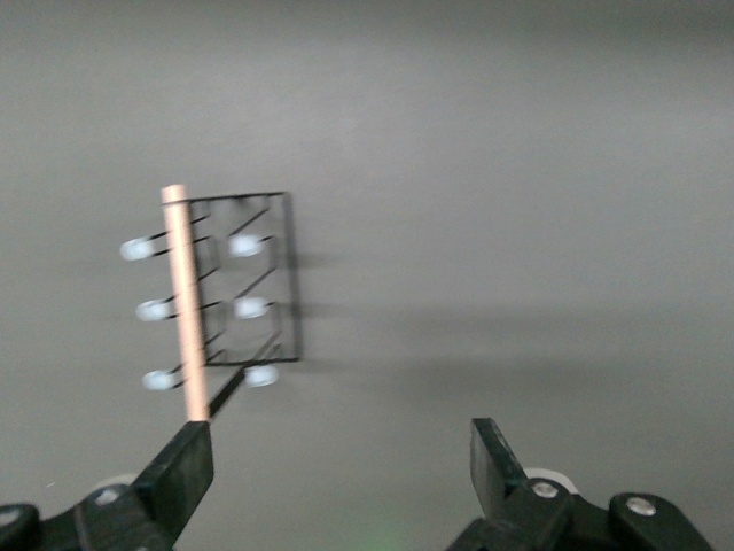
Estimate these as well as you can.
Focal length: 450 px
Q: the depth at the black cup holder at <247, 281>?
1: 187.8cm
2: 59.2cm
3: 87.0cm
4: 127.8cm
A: 2
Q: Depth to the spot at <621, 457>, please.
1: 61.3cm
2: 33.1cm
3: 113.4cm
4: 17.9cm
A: 1
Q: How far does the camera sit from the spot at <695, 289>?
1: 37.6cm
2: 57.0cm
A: 2
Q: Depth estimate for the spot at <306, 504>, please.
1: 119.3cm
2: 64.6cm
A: 2
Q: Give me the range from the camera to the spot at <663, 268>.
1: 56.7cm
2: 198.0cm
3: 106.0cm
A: 1
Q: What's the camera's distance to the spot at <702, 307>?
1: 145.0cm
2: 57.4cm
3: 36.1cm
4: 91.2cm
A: 2
